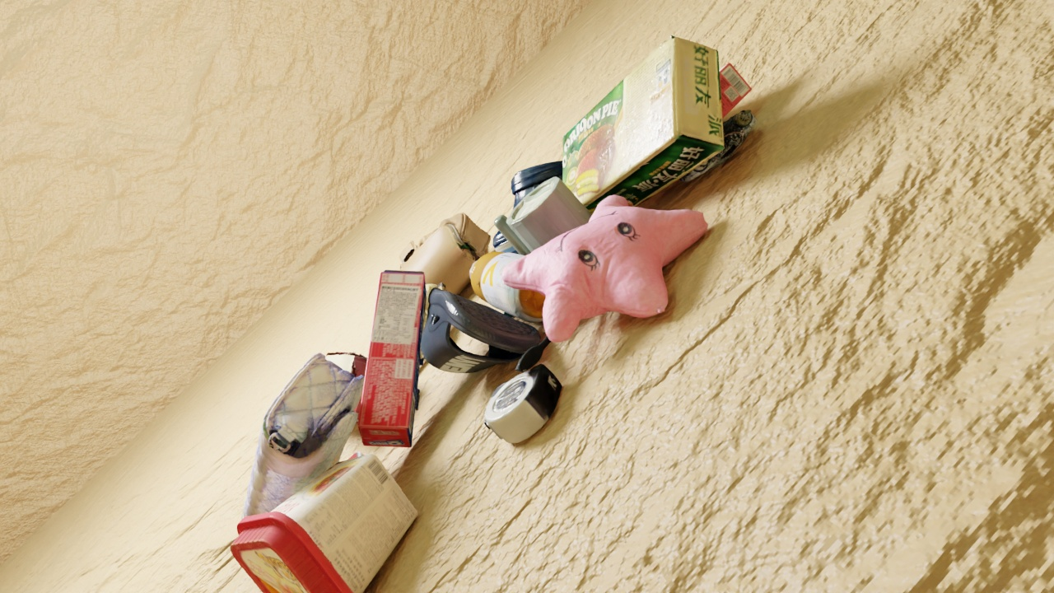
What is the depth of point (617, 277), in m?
0.674
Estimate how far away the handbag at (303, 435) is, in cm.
77.8
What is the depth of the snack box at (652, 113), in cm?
83.4
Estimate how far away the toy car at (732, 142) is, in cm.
81.4
